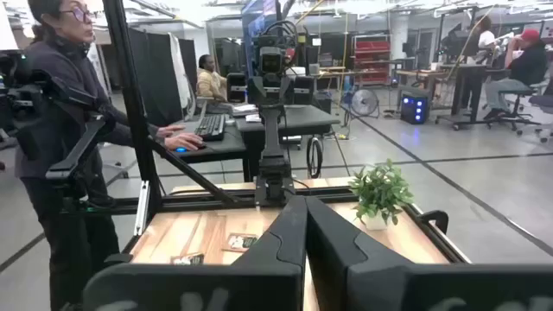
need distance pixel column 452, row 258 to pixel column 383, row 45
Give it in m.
Roughly 4.65 metres.

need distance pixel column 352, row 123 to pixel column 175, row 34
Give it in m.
Roughly 3.24 metres.

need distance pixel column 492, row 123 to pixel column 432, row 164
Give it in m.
Roughly 2.11 metres.

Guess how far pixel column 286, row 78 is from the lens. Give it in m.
It's roughly 0.59 metres from the lens.

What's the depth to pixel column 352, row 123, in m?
Roughly 5.09 metres from the viewpoint.

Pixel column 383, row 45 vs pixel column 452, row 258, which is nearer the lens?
Pixel column 452, row 258, it seems.

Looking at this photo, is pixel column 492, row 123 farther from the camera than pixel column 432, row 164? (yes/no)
Yes

